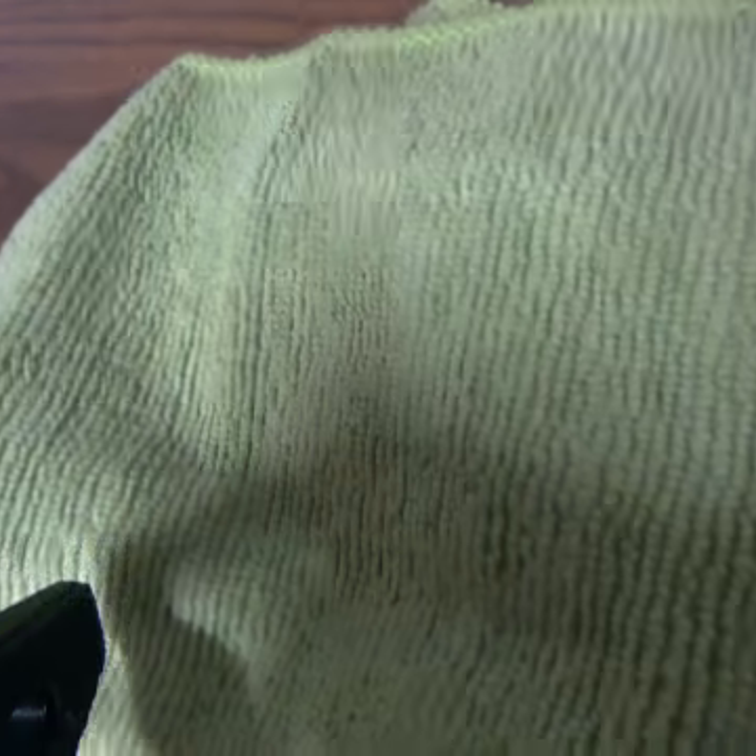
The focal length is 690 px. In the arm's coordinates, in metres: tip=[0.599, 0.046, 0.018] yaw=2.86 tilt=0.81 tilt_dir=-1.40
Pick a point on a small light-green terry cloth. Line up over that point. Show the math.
Small light-green terry cloth: at (345, 334)
Going straight down, the gripper lands at: (402, 619)
Offset right in the image ≈ -0.010 m
Offset up in the image ≈ 0.043 m
Image right, in the arm's axes = (cos(yaw), sin(yaw)) = (cos(2.86), sin(2.86)) = (-0.961, 0.278)
Image up, in the arm's axes = (-sin(yaw), cos(yaw)) = (-0.278, -0.961)
Move = offset right × image right + offset up × image up = -0.010 × (-0.961, 0.278) + 0.043 × (-0.278, -0.961) = (-0.002, -0.044) m
Goal = tip + move = (0.599, 0.046) + (-0.002, -0.044) = (0.597, 0.002) m
Distance to move = √((-0.002)² + (-0.044)²) = 0.044 m
Lined up to begin with (within 0.02 m)? 0.044 ≥ 0.02, so no
